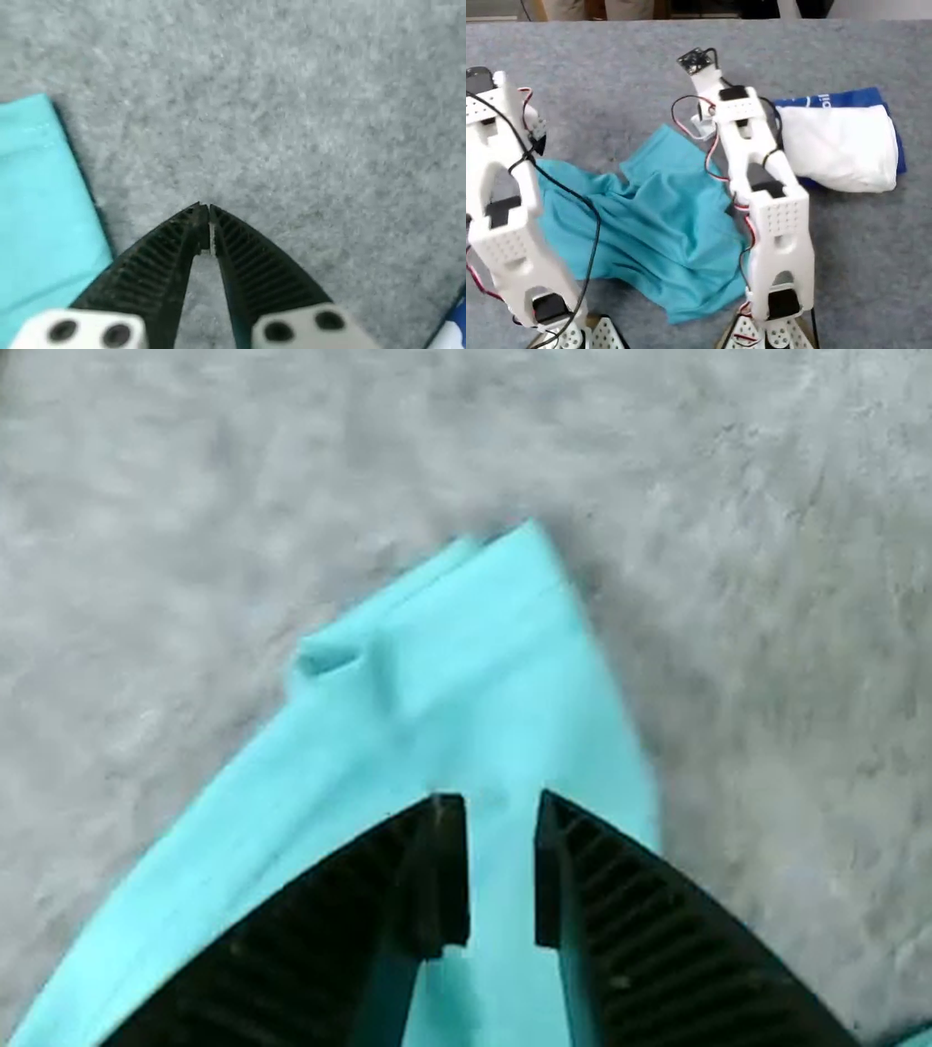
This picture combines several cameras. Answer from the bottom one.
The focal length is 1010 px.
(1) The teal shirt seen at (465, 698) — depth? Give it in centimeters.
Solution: The teal shirt seen at (465, 698) sits about 18.5 centimeters away.
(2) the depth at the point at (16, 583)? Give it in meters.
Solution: 0.196 meters from the camera.
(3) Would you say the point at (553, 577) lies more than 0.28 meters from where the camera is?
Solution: No.
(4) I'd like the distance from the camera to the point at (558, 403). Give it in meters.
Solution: About 0.179 meters from the camera.
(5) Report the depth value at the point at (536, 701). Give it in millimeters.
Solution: 183 millimeters.
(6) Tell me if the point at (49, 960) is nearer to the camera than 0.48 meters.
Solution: Yes.
